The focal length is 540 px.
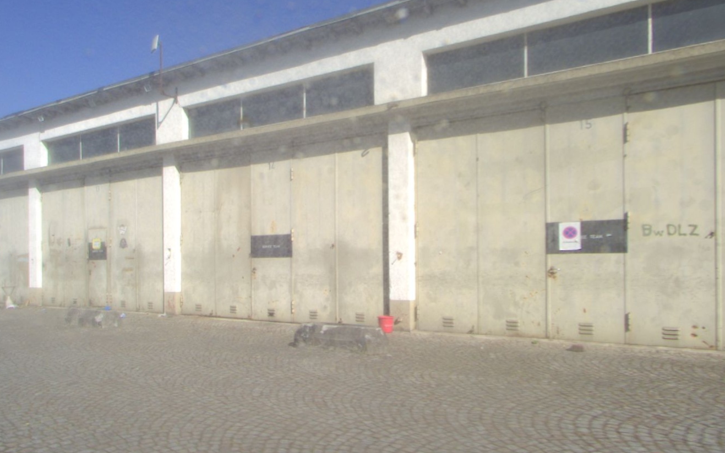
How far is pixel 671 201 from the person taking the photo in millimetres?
8147

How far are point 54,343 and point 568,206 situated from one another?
8697mm

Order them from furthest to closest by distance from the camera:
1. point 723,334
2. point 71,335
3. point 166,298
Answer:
point 166,298 → point 71,335 → point 723,334

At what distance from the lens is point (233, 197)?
471 inches

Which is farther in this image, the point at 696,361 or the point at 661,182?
the point at 661,182

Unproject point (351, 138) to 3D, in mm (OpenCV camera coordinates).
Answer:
(-237, -1620, 10602)

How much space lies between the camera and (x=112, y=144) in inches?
559

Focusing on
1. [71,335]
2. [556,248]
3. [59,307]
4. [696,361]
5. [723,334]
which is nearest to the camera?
[696,361]

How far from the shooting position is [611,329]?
838 centimetres

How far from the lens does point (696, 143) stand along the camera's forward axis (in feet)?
26.5

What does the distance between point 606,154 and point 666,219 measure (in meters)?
1.22

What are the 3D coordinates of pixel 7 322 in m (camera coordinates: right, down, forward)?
(-8.07, 2.09, 11.46)

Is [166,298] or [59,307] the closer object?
[166,298]

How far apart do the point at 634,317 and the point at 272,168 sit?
23.4 feet

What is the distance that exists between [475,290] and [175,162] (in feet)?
25.1

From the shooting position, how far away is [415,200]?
32.6 ft

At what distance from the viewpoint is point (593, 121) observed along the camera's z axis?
28.4ft

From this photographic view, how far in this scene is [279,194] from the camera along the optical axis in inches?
446

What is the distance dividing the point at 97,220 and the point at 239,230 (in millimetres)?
5157

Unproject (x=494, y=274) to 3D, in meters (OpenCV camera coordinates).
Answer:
(2.16, 0.78, 9.21)

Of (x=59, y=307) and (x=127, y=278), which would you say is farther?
(x=59, y=307)

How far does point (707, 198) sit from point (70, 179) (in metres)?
14.8

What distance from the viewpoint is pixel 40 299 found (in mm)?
15328
